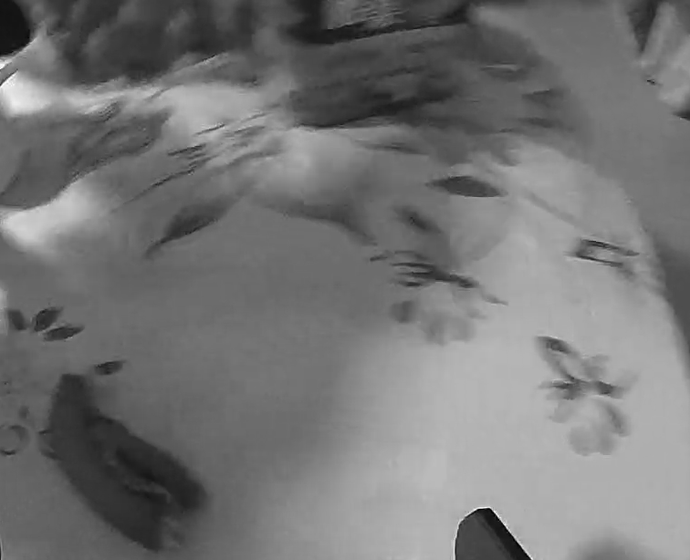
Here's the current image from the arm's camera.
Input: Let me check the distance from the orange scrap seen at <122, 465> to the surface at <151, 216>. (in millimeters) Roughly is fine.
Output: 103 millimetres
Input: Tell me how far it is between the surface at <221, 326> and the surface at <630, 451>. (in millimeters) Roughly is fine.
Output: 154 millimetres
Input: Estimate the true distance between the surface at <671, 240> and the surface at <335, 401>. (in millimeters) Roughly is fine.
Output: 555 millimetres
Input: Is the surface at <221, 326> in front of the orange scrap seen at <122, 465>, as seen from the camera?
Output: Nope
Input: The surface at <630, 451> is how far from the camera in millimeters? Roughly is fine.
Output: 178 millimetres
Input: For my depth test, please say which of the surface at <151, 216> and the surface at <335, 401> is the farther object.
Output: The surface at <151, 216>
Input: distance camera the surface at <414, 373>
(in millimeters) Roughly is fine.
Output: 186 millimetres
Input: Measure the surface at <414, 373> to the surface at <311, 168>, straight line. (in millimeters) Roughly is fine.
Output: 94 millimetres
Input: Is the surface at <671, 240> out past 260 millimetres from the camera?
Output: Yep
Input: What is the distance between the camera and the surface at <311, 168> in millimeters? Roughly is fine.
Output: 228 millimetres
